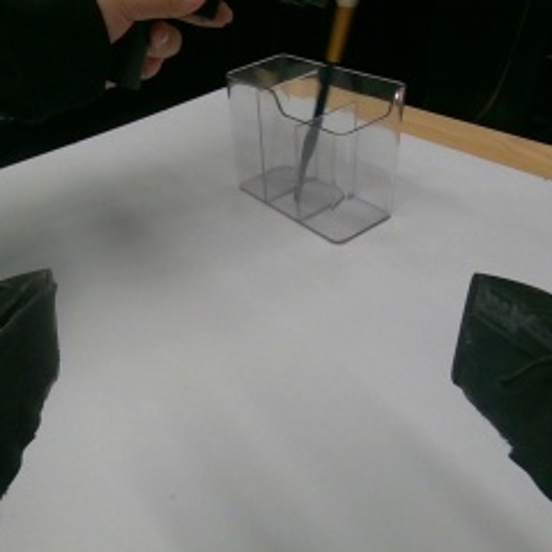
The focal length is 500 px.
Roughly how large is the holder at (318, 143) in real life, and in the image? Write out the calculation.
Real size ~ 12.0 cm
Opposite edges: (300, 222), (319, 62)
Apparent size = sqrt((319 - 300)**2 + (222 - 62)**2) = 161 px
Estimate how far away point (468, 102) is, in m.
1.31
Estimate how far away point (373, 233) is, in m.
0.37
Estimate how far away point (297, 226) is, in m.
0.39
